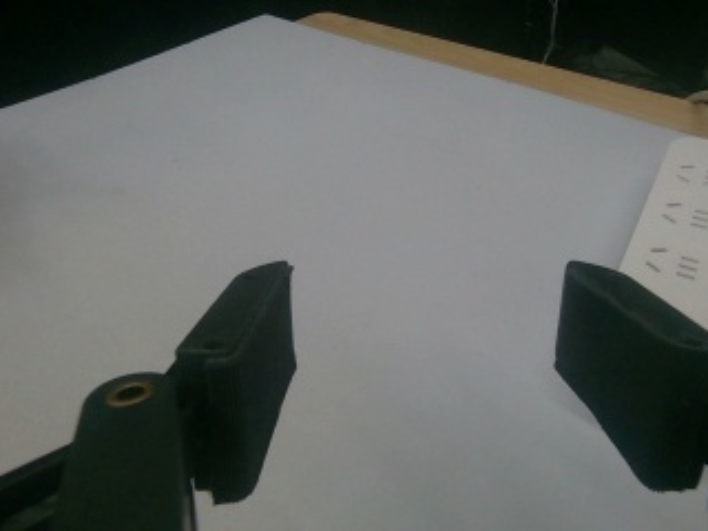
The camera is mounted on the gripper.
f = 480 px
| camera range to the spot at pixel (x=182, y=129) | 17.6 inches |
| 3D dist the spot at pixel (x=113, y=344) to the spot at pixel (x=182, y=129) | 9.8 inches |
| estimated depth of the spot at pixel (x=5, y=441) | 9.1 inches |
| measured depth of the spot at pixel (x=113, y=344) | 10.5 inches |
| farther target (the spot at pixel (x=375, y=306), the spot at pixel (x=565, y=202)) | the spot at pixel (x=565, y=202) |
| the spot at pixel (x=228, y=100) camera distance | 19.0 inches |
